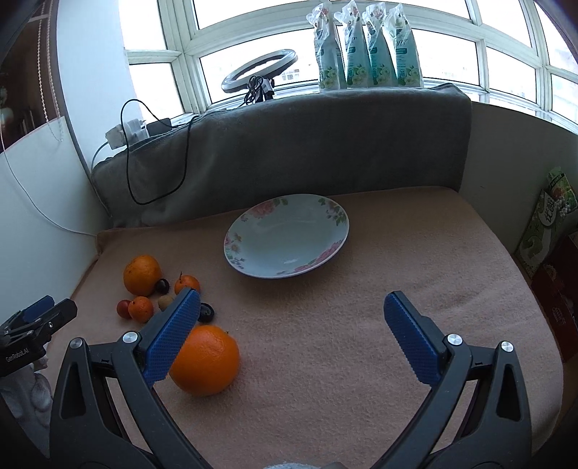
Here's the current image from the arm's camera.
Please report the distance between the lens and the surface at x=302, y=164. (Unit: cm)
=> 34.6 cm.
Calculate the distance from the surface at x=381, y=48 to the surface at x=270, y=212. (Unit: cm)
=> 43.7 cm.
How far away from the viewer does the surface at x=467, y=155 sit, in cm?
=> 29.9 cm.
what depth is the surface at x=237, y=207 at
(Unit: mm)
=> 401 mm.
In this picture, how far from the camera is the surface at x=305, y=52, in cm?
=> 81.9 cm.
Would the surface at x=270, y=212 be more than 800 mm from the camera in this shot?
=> Nope.
